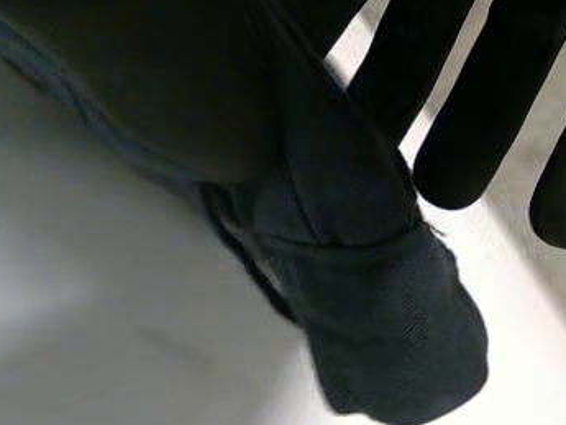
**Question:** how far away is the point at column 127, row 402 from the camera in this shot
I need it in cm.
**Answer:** 26.4 cm

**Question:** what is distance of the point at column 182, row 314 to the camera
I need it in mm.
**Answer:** 309 mm

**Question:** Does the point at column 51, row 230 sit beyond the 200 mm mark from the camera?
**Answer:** yep

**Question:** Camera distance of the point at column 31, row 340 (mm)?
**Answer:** 255 mm

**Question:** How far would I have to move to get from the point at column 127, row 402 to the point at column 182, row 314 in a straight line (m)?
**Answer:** 0.055 m

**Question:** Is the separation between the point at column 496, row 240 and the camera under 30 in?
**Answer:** yep

